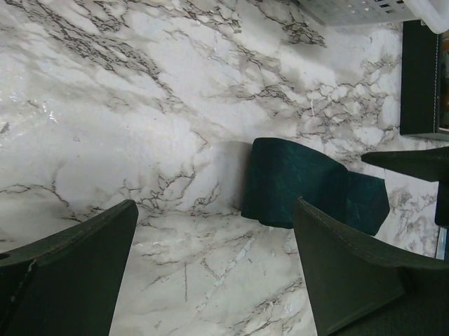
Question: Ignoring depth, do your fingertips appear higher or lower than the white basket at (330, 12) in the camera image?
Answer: lower

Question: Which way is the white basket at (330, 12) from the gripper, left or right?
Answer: right

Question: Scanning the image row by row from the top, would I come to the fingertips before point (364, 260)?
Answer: yes

